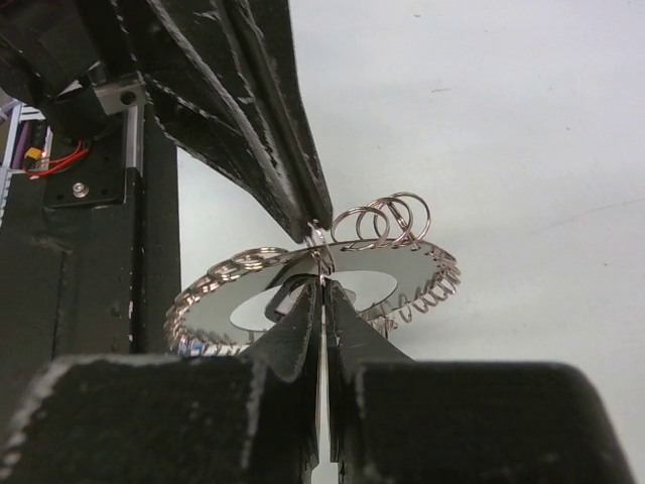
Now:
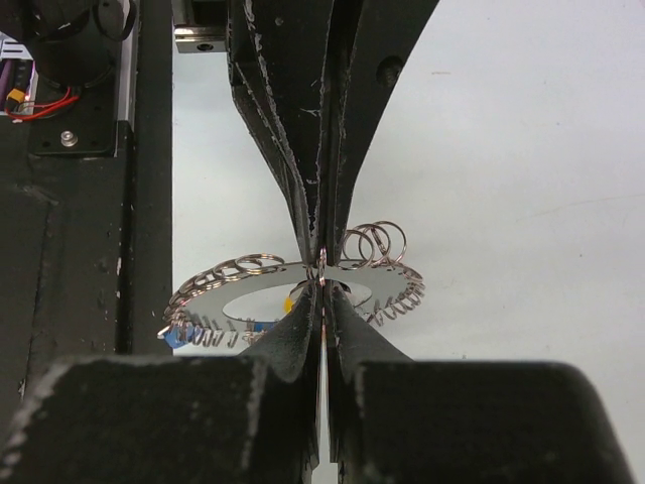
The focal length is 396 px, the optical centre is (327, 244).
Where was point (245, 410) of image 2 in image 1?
on the gripper
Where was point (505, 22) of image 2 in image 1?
[504, 34]
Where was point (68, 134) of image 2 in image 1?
[79, 186]
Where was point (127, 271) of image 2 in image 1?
[140, 314]
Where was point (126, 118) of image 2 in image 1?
[134, 165]
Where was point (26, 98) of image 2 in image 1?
[43, 155]
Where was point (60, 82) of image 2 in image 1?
[72, 137]
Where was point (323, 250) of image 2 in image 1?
moved
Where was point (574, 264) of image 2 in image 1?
[600, 274]
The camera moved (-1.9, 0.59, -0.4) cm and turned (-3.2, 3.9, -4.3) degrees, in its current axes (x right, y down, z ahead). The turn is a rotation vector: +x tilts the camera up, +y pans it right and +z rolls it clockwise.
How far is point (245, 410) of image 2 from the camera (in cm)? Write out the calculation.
Match in image 1: it moves with the camera, so can't triangulate
Estimated depth: about 3.2 cm
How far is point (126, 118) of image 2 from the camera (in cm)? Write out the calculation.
Match in image 1: (134, 165)
Lens distortion: small
Without the rotation = (134, 165) rotated by (3.2, -3.9, 4.3) degrees = (104, 122)
Shift in x = 104 - 126 = -22 px
Pixels from centre = 104 - 327 = -223 px
Depth = (focal length * move right - pixels from centre * move ahead) / shift = (396 * (-1.9) - (-223) * (-0.4)) / (-22) = (-752.4 - 89.2) / (-22) = -841.6 / (-22) = 38.3 cm
